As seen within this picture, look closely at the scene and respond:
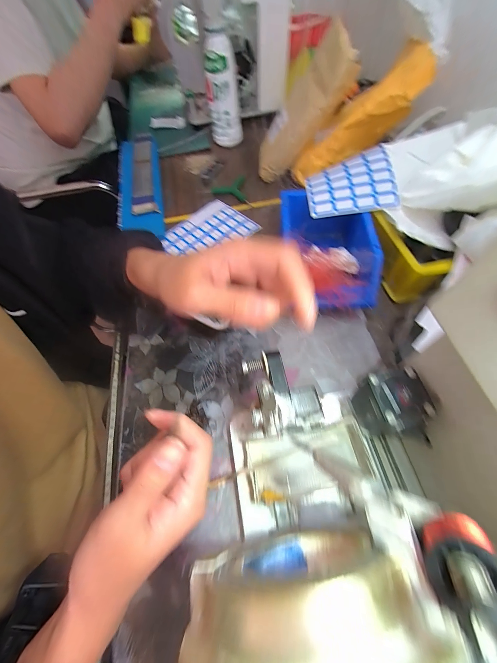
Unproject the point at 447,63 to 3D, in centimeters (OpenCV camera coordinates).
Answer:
(28.6, -38.6, 37.1)

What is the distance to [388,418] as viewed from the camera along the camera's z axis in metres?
0.199

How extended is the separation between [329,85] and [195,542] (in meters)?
0.635

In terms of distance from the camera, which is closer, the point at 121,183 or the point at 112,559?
the point at 112,559

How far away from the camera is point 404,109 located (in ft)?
1.362

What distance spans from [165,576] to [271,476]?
13.4 cm

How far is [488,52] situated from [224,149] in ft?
1.547

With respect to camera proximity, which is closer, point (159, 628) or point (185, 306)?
point (185, 306)

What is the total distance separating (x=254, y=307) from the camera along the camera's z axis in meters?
0.177

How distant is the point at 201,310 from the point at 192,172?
515 mm

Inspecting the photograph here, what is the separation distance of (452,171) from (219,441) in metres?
0.427

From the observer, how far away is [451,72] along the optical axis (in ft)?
1.233

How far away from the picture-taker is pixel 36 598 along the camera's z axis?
0.206 m

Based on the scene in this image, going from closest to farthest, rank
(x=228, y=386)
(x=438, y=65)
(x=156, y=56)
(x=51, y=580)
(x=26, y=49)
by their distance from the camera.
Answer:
1. (x=51, y=580)
2. (x=228, y=386)
3. (x=438, y=65)
4. (x=26, y=49)
5. (x=156, y=56)

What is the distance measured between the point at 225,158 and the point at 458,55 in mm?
427

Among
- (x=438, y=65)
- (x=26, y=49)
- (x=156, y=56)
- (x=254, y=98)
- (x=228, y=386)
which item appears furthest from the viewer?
(x=156, y=56)

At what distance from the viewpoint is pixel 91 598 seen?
149 millimetres

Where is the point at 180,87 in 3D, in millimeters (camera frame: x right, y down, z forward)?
(-194, -701, 742)

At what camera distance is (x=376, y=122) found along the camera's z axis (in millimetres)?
443

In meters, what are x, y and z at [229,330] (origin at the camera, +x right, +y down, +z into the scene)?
(-0.027, -0.001, 0.367)

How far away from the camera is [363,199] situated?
1.190ft

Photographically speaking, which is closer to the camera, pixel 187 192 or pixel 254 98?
pixel 187 192

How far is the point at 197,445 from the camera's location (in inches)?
6.95
